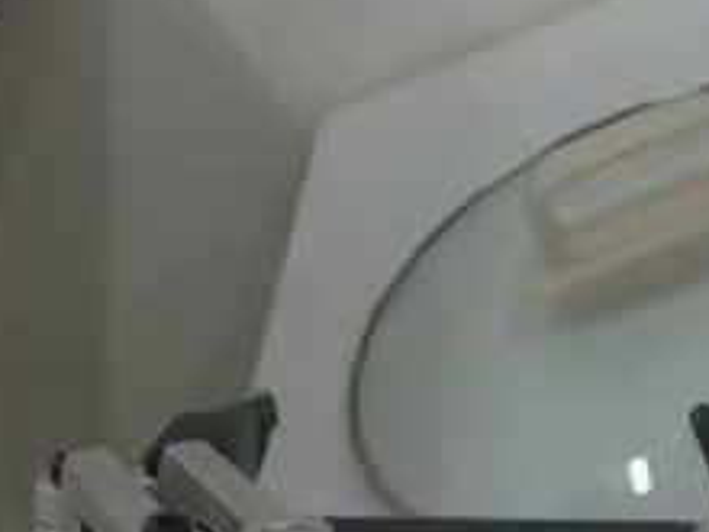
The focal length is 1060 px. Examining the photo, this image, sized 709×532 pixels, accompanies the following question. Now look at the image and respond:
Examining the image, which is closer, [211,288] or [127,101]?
[127,101]

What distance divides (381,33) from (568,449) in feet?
1.309

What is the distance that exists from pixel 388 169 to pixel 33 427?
0.456 metres

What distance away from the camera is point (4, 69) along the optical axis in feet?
2.408

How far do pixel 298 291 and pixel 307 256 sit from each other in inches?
1.33

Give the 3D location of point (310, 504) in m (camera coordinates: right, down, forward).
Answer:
(-0.015, 0.088, 0.410)

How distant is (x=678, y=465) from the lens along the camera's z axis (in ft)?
1.110

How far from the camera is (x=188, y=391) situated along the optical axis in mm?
883

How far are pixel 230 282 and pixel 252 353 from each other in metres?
0.067

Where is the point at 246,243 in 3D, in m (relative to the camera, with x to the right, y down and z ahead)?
(-0.079, -0.018, 0.800)

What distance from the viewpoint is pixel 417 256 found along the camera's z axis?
0.512 meters

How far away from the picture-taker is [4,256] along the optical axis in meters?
0.821

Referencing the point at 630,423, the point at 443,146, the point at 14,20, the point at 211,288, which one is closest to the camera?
the point at 630,423

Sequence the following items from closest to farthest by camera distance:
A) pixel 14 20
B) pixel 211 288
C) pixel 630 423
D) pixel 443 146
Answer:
pixel 630 423
pixel 443 146
pixel 14 20
pixel 211 288

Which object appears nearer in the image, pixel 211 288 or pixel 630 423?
pixel 630 423

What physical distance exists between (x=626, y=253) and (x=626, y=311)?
2.9 cm

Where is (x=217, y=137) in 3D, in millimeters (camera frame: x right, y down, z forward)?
(-95, -91, 752)

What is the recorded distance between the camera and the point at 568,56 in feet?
2.024

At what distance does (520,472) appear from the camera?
37.1 cm

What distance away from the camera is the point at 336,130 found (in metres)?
0.692

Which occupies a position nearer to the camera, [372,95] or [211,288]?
[372,95]

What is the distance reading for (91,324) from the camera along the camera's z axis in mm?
854

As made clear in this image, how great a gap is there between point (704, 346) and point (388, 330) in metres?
0.150
